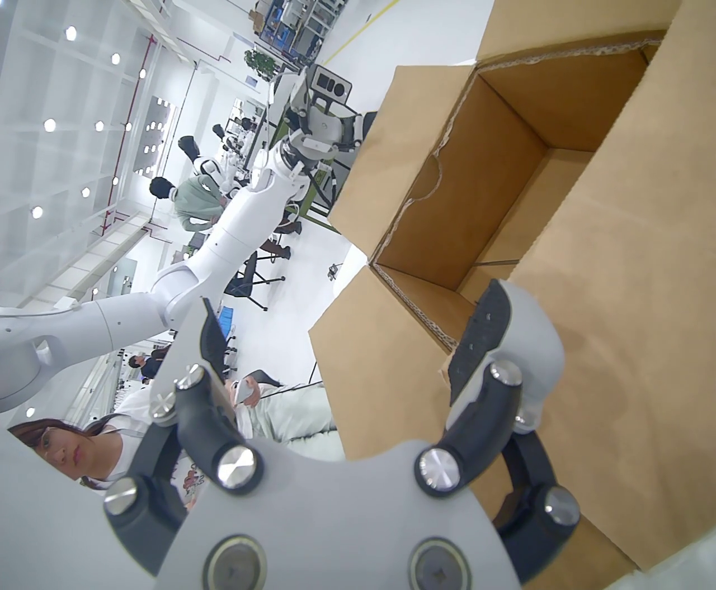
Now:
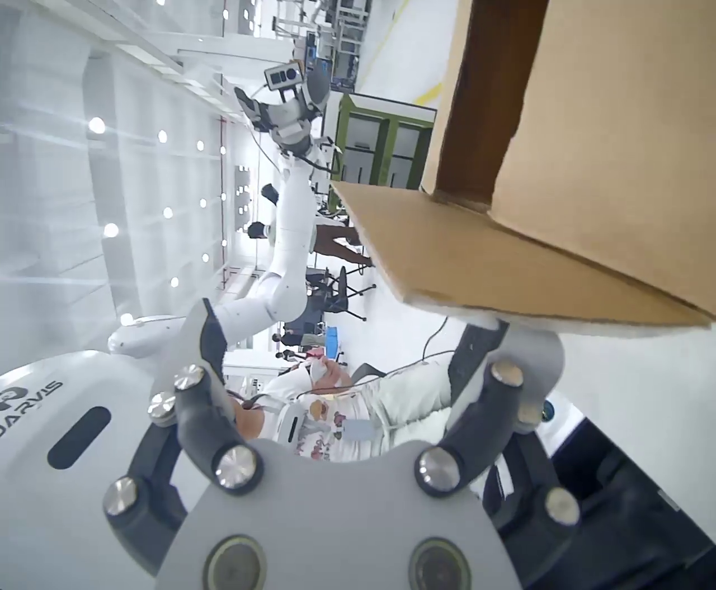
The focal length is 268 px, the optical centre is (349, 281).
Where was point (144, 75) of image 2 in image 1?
out of view
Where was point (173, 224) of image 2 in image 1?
[54, 141]
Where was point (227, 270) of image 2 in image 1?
[112, 214]
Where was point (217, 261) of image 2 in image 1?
[101, 200]
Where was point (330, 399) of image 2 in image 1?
hidden
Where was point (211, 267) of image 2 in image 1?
[91, 206]
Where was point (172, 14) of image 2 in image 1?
out of view
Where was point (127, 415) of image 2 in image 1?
out of view
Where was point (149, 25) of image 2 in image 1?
out of view
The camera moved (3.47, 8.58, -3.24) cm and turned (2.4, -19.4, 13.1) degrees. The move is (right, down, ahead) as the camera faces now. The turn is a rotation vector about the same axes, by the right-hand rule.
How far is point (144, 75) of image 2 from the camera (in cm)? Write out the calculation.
Same point in image 1: out of view, so can't triangulate
Depth by eye: about 464.1 cm
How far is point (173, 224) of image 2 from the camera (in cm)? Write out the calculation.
Same point in image 1: (54, 141)
Lens distortion: too large to triangulate
Depth by eye: about 556.0 cm
